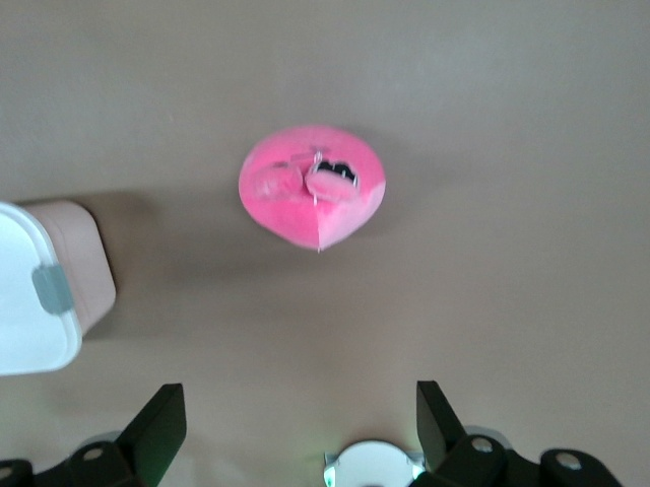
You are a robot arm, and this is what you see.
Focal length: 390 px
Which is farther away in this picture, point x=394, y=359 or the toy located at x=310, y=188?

point x=394, y=359

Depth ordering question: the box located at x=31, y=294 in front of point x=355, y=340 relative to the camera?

yes

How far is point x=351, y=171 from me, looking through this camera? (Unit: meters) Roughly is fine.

approximately 0.42 m

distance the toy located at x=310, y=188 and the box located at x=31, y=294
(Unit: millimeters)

approximately 393 mm

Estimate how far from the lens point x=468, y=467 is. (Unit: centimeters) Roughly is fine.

approximately 9 cm

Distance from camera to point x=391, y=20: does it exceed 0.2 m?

yes

